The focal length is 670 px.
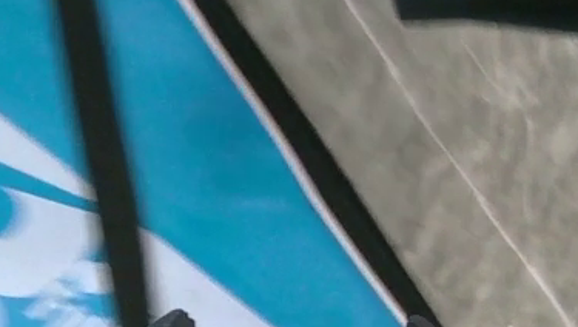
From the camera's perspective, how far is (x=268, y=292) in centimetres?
27.5

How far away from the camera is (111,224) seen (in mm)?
267

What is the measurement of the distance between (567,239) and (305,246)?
12.4 cm

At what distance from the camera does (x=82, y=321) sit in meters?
0.27

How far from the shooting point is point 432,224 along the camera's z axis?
293 millimetres

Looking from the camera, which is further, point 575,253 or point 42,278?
point 575,253

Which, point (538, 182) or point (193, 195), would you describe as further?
point (538, 182)

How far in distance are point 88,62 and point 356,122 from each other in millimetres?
110

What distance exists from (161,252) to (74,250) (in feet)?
0.11

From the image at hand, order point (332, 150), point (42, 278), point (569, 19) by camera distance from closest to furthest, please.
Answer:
point (569, 19) → point (42, 278) → point (332, 150)

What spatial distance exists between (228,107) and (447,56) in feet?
0.32

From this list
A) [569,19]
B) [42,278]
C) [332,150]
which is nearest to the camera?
[569,19]

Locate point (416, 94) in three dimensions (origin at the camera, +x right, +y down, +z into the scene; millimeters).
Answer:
(56, -29, 291)

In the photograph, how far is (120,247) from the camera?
0.27 meters

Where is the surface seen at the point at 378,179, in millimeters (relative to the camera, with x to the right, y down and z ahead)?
(39, 7, 289)

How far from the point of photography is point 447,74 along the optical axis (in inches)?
11.48

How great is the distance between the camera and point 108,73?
267 millimetres

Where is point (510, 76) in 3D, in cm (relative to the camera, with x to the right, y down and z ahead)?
(9.8, -3.8, 29.5)

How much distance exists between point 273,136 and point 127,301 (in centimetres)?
8.9

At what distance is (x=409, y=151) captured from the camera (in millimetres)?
291

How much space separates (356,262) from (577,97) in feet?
0.41

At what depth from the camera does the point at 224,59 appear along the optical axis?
10.62 inches

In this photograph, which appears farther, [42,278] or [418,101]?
[418,101]
